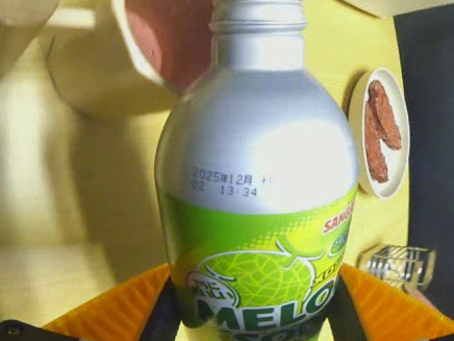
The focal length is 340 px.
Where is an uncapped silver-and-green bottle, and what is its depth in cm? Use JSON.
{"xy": [255, 185], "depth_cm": 8.0}
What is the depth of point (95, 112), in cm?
20.1
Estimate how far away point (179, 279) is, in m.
0.104
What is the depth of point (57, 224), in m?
0.192
